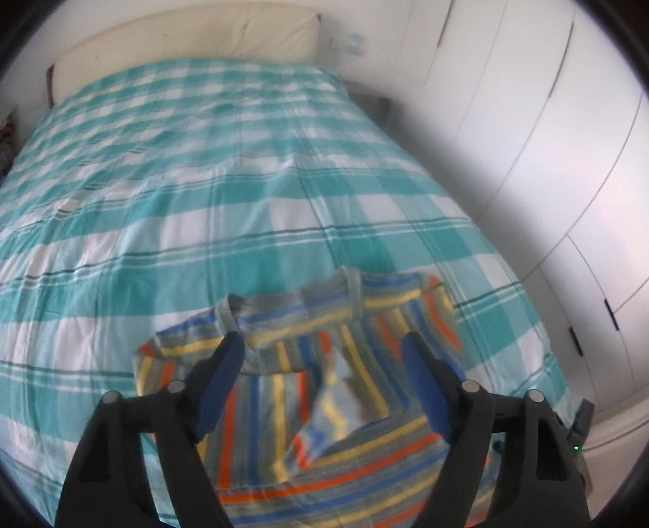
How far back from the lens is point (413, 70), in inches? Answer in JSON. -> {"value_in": 47.3}
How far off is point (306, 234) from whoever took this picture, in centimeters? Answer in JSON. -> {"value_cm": 37.1}
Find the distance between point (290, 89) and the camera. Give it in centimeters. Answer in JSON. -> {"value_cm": 89.0}
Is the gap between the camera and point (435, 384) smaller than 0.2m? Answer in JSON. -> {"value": true}
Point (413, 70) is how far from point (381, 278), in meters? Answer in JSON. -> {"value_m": 1.678}
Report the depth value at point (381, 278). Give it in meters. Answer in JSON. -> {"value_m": 0.346}
